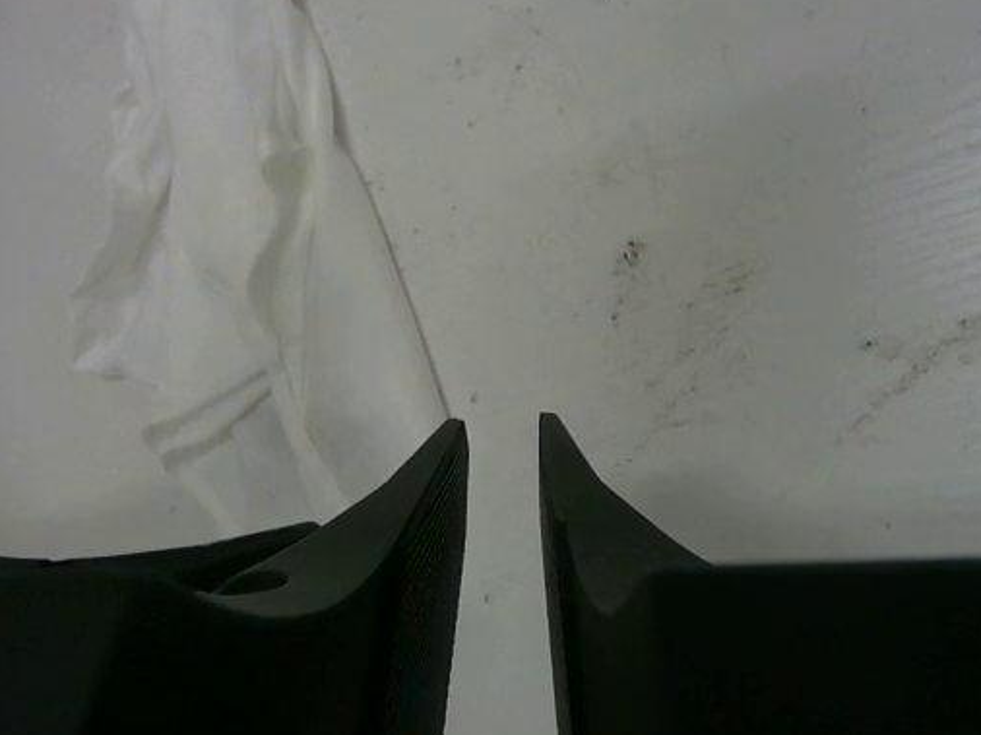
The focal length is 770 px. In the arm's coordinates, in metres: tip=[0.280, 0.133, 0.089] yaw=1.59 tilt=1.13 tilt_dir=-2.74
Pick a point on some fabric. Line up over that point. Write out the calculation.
Fabric: at (241, 289)
Spot straight below the gripper: (675, 430)
Offset right in the image: about -0.202 m
Offset up in the image: about 0.062 m
Image right, in the arm's axes = (cos(yaw), sin(yaw)) = (cos(1.59), sin(1.59)) = (-0.019, 1.000)
Image up, in the arm's axes = (-sin(yaw), cos(yaw)) = (-1.000, -0.019)
Move = offset right * image right + offset up * image up = -0.202 * (-0.019, 1.000) + 0.062 * (-1.000, -0.019) = (-0.058, -0.203) m
New position = tip + move = (0.280, 0.133) + (-0.058, -0.203) = (0.222, -0.070) m
Distance to move = sqrt((-0.058)^2 + (-0.203)^2) = 0.211 m
Lined up already (within 0.02 m)? 0.211 >= 0.02, so no
